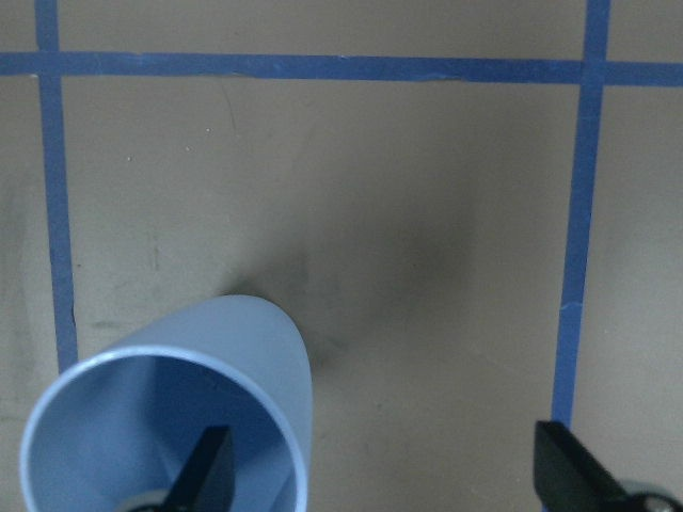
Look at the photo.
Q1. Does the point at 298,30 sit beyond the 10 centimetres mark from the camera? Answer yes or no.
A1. Yes

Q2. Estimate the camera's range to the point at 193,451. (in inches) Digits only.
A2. 5.1

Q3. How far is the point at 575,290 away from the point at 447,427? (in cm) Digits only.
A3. 8.8

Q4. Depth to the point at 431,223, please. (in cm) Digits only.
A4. 22.4

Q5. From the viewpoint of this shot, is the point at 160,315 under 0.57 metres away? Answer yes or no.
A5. Yes

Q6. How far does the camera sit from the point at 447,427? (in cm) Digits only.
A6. 24.0

